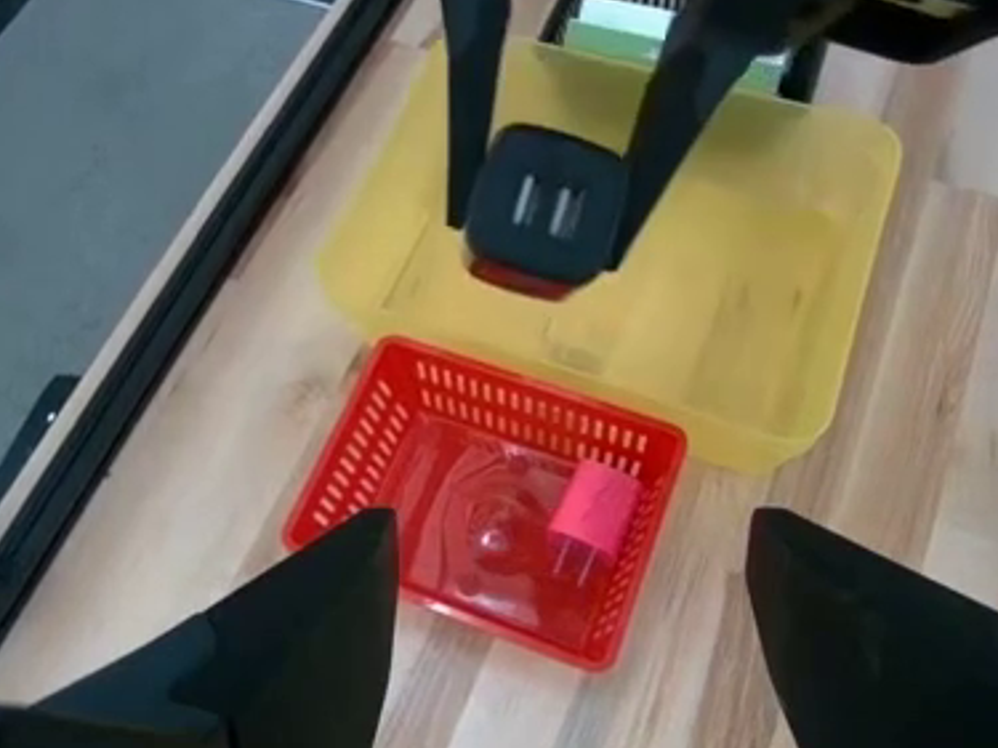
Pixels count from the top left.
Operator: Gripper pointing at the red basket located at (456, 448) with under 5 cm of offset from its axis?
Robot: No.
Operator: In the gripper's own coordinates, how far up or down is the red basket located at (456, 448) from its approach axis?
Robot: Down: 12.0 cm.
